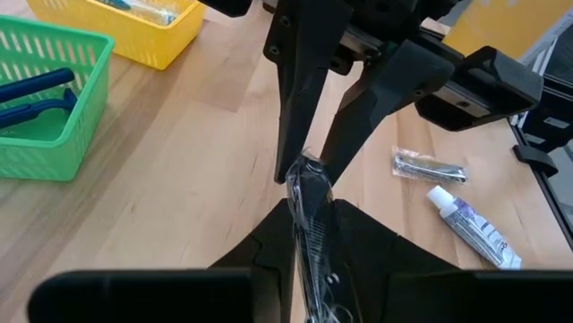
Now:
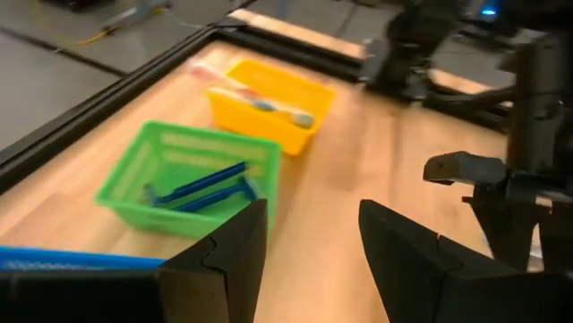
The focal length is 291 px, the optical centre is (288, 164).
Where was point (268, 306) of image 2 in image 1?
[84, 262]
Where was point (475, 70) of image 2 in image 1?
hidden
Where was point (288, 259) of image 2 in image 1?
[128, 197]
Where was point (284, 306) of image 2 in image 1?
[111, 259]
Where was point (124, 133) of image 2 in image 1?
out of view
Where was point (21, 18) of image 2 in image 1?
out of view
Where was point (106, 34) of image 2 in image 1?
out of view
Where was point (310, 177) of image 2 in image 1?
[177, 94]
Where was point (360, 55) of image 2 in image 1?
out of view
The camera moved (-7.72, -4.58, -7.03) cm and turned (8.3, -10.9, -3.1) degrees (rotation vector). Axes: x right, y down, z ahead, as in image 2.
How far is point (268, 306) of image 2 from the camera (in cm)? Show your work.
Match in image 1: (84, 262)
Lens distortion: small
Corrected for the turn = (84, 262) rotated by (-8.3, 10.9, 3.1) degrees = (144, 288)
Parallax in x = 144 − 268 = -124 px
Pixels from centre = 144 − 288 = -144 px
Depth = (focal length × move right − pixels from centre × move ahead) / parallax = (291 × (-7.72) − (-144) × (-7.03)) / (-124) = (-2246.52 − 1012.32) / (-124) = -3258.84 / (-124) = 26.3 cm
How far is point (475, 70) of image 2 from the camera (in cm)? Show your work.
Match in image 1: hidden, so can't triangulate
Depth ≈ 279.8 cm
